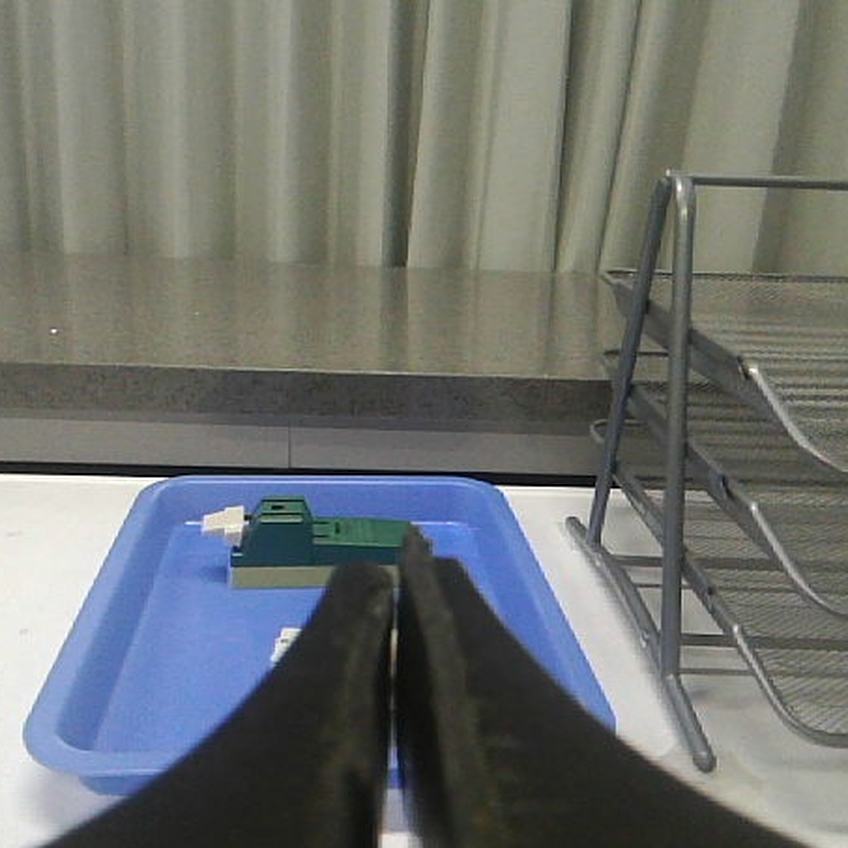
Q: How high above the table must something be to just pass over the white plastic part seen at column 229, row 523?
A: 4 cm.
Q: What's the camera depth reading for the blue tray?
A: 51 cm.
